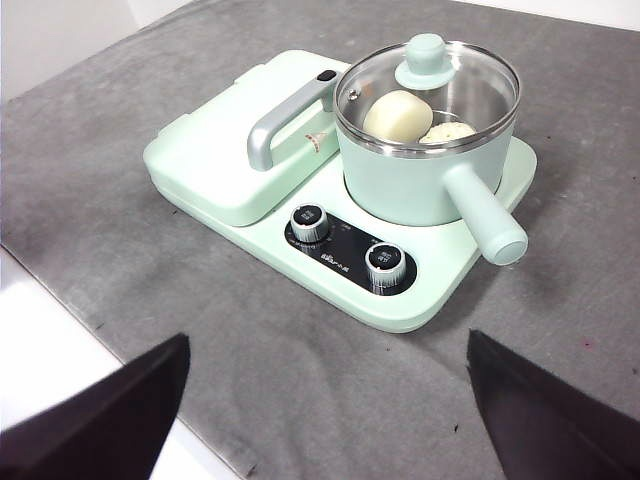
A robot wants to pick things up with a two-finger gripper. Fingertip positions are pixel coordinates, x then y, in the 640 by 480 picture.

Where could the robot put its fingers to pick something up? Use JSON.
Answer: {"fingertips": [[354, 270], [418, 268]]}

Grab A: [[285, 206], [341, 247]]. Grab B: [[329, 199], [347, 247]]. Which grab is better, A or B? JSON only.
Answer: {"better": "A", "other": "slips"}

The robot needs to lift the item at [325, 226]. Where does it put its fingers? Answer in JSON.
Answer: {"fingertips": [[281, 212], [339, 245]]}

